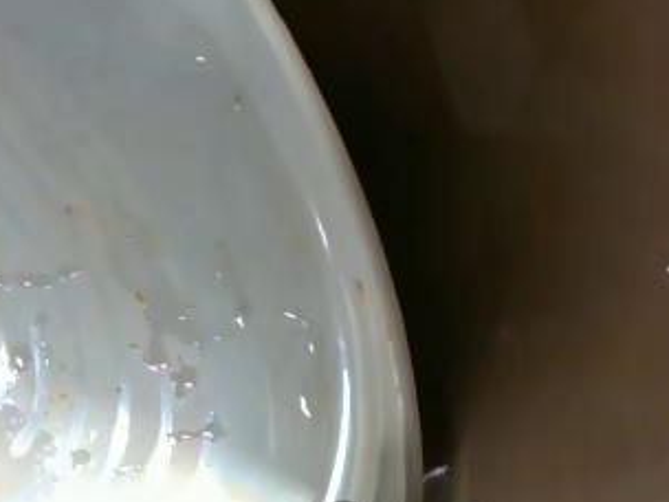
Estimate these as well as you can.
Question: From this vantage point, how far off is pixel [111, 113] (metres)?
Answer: 0.098 m

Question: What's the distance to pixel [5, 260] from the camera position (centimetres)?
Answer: 11.3 cm

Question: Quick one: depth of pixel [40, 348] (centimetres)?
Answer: 11.5 cm

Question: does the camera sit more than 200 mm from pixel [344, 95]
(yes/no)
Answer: no

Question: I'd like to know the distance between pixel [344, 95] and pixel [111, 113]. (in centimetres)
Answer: 3.2 cm

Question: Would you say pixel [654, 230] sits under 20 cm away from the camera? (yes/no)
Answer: yes

